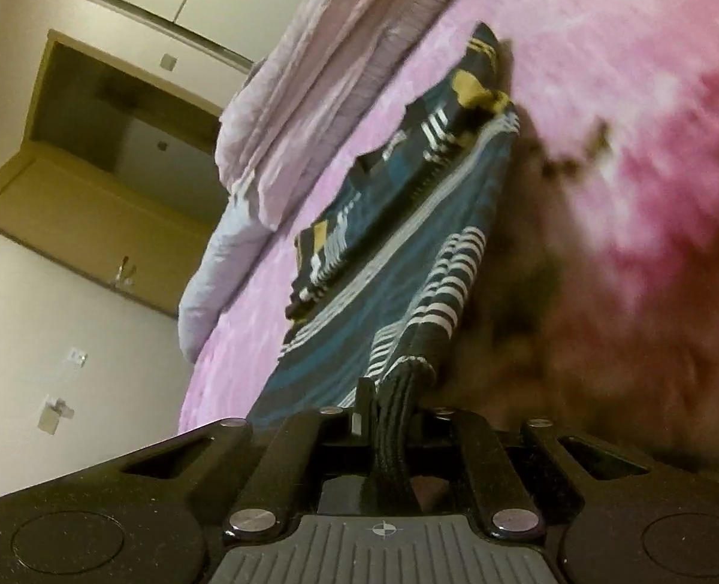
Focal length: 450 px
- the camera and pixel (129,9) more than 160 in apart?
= No.
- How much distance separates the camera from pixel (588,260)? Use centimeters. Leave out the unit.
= 24.3
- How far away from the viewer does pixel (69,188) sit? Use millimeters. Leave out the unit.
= 2302
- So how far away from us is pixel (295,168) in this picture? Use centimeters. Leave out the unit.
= 99.4
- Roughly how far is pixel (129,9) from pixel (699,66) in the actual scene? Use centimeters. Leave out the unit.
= 274.0
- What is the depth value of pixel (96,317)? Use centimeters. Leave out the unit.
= 204.1
